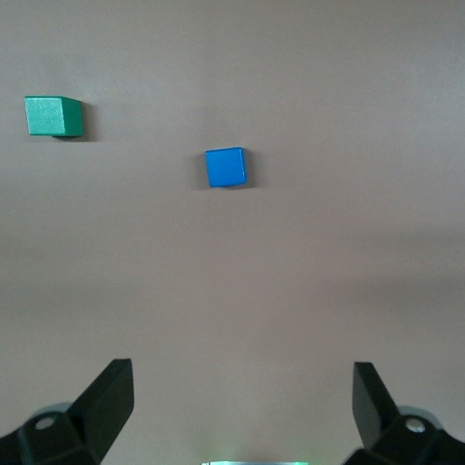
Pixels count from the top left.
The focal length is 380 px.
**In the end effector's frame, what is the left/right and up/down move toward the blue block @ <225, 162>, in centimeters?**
left 4.9 cm, up 11.6 cm

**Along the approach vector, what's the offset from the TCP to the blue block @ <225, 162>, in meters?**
0.358 m

